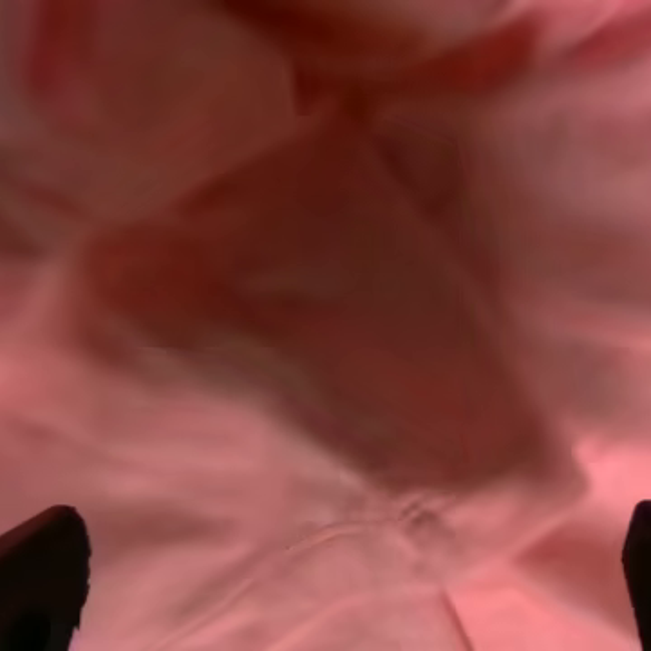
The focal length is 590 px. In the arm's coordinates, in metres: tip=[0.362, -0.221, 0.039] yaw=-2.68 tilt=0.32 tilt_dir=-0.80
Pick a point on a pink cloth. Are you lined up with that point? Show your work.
Pink cloth: pixel (346, 286)
Going straight down, the gripper lands at: (360, 442)
Offset right in the image ≈ -0.004 m
Offset up in the image ≈ 0.038 m
Image right, in the arm's axes = (cos(yaw), sin(yaw)) = (cos(-2.68), sin(-2.68)) = (-0.895, -0.445)
Image up, in the arm's axes = (-sin(yaw), cos(yaw)) = (0.445, -0.895)
Move = offset right * image right + offset up * image up = -0.004 * (-0.895, -0.445) + 0.038 * (0.445, -0.895) = (0.020, -0.032) m
Goal = tip + move = (0.362, -0.221) + (0.020, -0.032) = (0.382, -0.253) m
Length of the move = sqrt(0.020^2 + (-0.032)^2) = 0.038 m
Lined up (within 0.02 m)? 0.038 >= 0.02, so no
